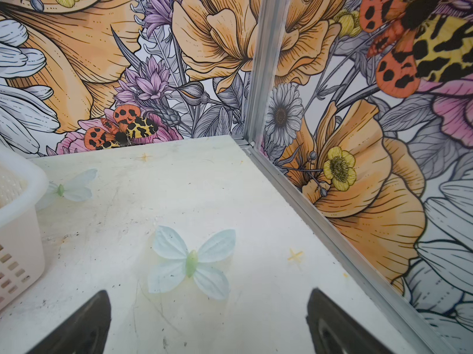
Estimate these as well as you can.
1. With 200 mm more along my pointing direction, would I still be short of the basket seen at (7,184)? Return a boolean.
false
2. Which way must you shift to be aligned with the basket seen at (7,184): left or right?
Left, no doubt.
